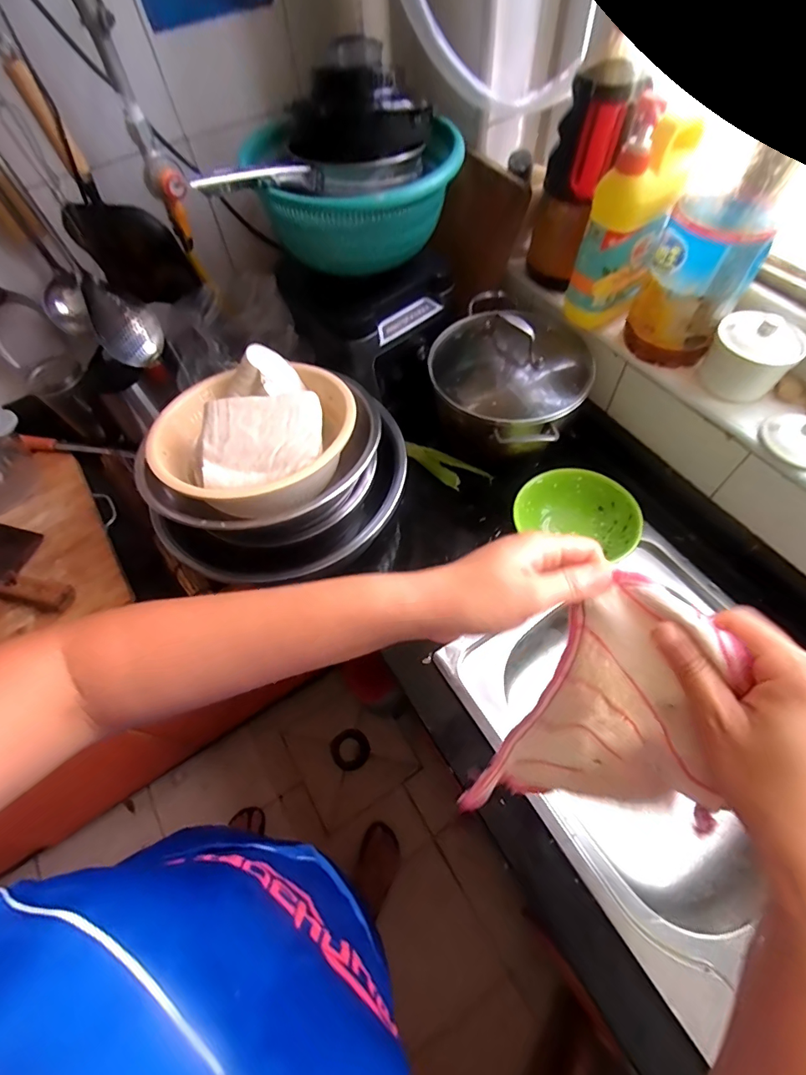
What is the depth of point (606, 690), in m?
0.262
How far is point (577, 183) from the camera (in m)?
0.599
